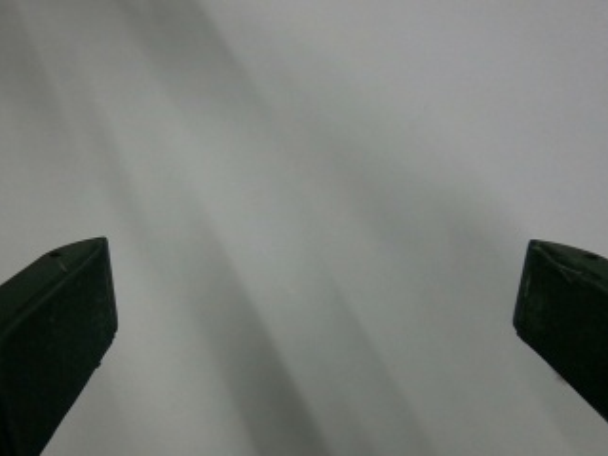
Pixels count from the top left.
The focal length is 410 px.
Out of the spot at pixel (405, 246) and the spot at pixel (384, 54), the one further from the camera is the spot at pixel (384, 54).
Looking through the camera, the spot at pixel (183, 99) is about 0.176 m away.
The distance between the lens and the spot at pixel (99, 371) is 0.135 m.
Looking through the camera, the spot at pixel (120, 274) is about 0.148 m away.
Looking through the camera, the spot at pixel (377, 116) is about 0.176 m away.
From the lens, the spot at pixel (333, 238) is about 0.156 m away.
